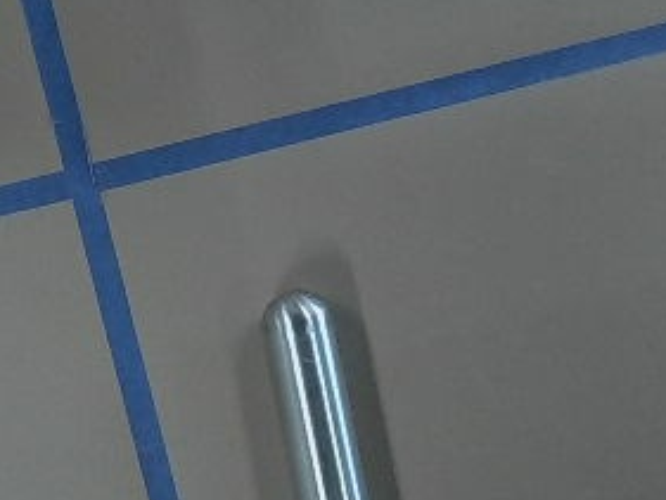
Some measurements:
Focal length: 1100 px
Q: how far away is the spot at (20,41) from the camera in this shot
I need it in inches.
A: I'd estimate 14.1 inches.
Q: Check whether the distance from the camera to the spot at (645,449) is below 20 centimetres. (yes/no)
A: no
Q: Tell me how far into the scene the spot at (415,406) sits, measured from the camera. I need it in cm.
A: Looks like 37.6 centimetres.
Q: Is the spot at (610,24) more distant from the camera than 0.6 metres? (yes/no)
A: no
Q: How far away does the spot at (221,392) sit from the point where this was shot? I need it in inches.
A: Maybe 14.5 inches.
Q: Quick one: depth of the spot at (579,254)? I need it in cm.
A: Around 38.0 centimetres.
